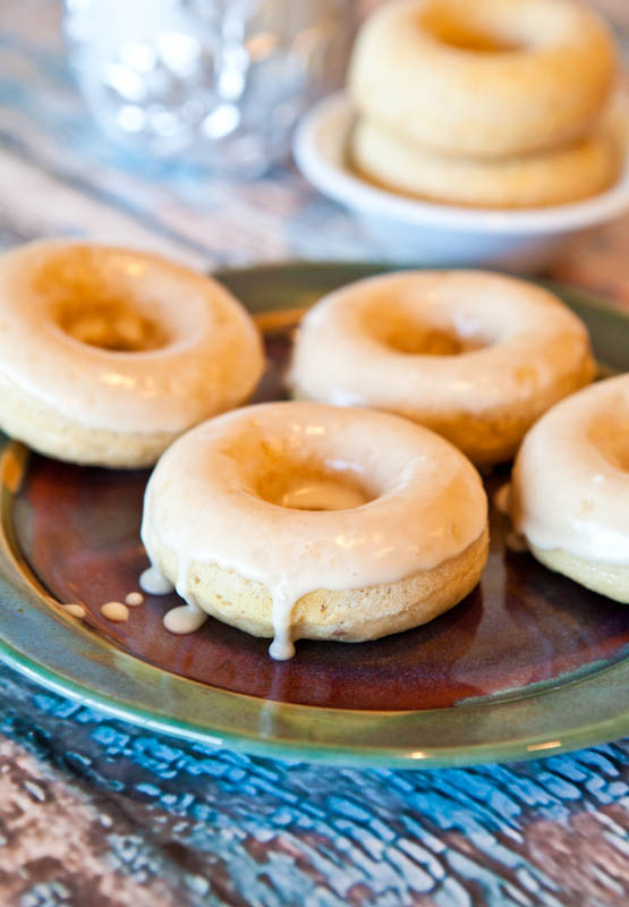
> Please tell me the depth of the glazed donut seen at [315, 525] as seen from the camera. Answer in meters.
0.369
> What's the range from the camera to the spot at [576, 558], in meters?
0.392
> Which is nearer to the camera, would you say: the spot at [338, 776] or the spot at [26, 531]?
spot at [338, 776]
